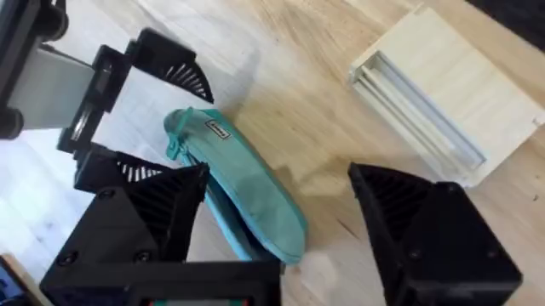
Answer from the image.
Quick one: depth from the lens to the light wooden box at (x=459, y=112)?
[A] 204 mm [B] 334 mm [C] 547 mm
B

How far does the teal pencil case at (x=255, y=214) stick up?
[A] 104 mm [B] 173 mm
A

